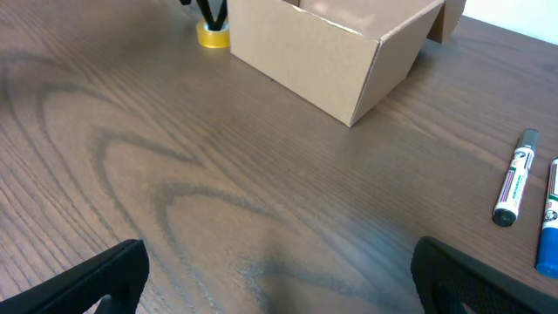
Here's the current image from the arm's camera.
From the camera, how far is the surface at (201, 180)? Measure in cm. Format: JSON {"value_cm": 25.1}
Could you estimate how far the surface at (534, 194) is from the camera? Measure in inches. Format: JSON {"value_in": 10.4}
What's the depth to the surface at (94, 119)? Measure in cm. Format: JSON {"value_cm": 28.9}
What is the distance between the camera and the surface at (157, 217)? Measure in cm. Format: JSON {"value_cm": 22.6}
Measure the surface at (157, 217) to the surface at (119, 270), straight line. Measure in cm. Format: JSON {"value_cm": 15.5}
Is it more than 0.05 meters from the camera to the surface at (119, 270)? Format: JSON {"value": true}
